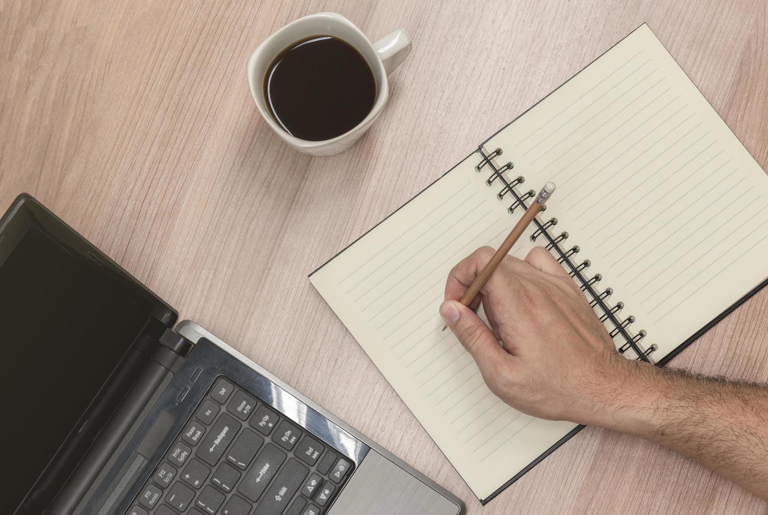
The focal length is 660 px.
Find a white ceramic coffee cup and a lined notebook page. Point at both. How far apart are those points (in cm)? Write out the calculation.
White ceramic coffee cup: at (346, 32), depth ≈ 44.6 cm
Lined notebook page: at (414, 324), depth ≈ 49.0 cm
Difference in the image plane ≈ 20.7 cm
Depth difference = 49.0 − 44.6 = 4.4 cm
Straight-line distance = √(difference in the image plane² + depth difference²) = √(20.7² + 4.4²) = 21.2 cm
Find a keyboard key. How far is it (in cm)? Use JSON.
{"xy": [261, 472], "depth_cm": 45.0}
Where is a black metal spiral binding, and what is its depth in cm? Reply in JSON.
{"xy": [569, 262], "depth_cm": 49.5}
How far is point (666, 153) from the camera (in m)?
0.498
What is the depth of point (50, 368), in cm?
42.2
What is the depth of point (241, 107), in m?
0.509
